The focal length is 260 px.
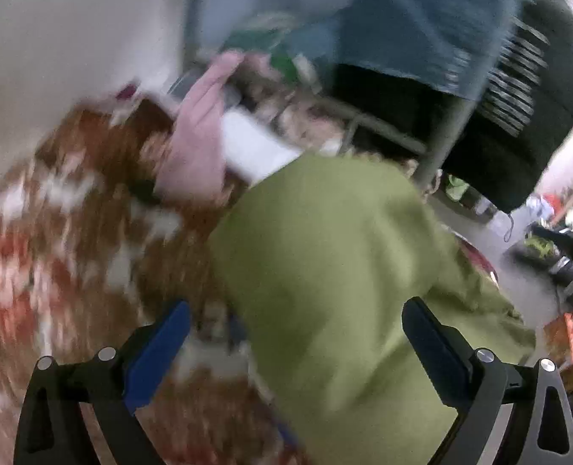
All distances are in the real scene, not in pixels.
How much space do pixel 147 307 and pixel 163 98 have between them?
57.2 cm

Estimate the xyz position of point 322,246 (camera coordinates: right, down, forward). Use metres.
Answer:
(0.026, 0.010, 0.188)

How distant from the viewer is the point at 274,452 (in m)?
0.27

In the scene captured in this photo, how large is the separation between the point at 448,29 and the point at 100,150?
869 millimetres

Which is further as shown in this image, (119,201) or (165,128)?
(165,128)

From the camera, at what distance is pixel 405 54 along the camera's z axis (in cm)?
42.3

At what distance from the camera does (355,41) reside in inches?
18.89

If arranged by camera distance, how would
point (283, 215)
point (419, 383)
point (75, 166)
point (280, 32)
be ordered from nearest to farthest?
point (419, 383) → point (283, 215) → point (75, 166) → point (280, 32)

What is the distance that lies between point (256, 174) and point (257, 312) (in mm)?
434

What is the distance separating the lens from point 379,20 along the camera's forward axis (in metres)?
0.40

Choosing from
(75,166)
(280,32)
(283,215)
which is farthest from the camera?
(280,32)

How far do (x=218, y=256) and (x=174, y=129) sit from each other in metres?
0.54

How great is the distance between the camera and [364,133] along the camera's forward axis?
1.993 feet

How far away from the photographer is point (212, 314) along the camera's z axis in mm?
411

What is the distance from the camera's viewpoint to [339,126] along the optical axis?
2.021 feet

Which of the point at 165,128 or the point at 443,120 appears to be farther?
the point at 165,128

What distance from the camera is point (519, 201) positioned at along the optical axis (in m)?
0.45

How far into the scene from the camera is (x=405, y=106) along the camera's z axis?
507mm

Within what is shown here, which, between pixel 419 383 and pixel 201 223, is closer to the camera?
pixel 419 383

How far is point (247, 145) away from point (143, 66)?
0.52 m

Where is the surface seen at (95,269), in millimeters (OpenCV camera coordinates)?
(-371, 72, 404)

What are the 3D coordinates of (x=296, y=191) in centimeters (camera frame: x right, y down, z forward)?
(0.8, -3.3, 21.0)

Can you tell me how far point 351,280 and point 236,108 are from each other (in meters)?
0.67
